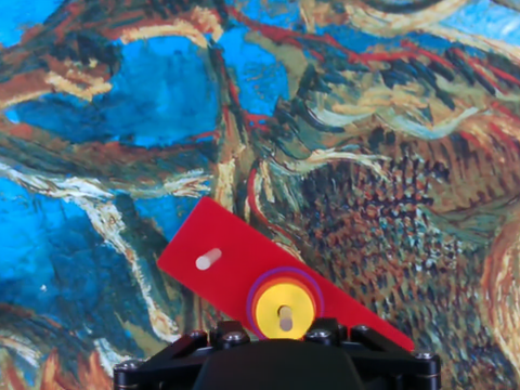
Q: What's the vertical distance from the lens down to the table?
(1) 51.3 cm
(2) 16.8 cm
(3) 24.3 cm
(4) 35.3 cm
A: 4
